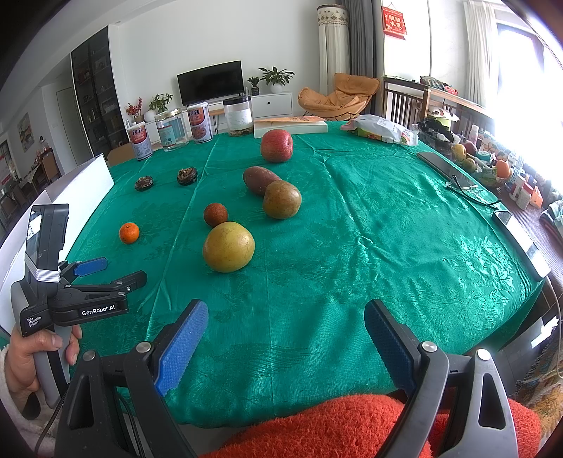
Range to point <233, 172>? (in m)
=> Estimated at 0.386 meters.
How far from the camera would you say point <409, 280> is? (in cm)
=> That's 19.5 centimeters.
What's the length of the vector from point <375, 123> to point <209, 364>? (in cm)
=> My estimate is 60.5 centimeters.
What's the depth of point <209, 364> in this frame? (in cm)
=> 15.0 centimeters, roughly.
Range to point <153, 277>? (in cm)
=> 21.8 centimeters.
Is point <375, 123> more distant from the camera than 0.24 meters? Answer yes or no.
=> Yes.
